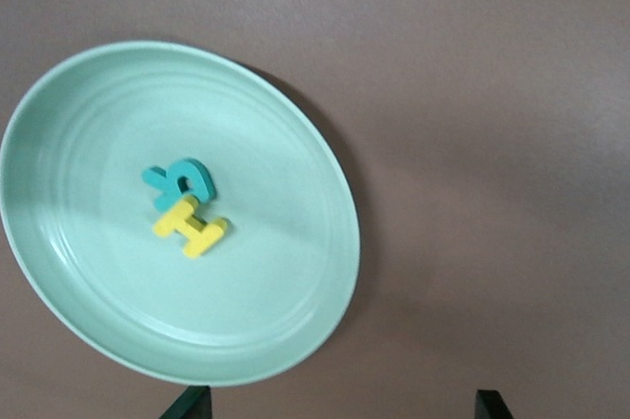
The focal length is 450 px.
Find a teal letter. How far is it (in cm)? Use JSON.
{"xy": [178, 180], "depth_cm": 24.9}
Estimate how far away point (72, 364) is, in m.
0.317
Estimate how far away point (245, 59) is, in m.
0.233
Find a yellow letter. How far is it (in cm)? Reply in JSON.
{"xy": [190, 226], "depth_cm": 25.6}
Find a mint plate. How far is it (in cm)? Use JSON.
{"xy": [288, 307], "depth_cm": 27.9}
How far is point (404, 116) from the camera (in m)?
0.238
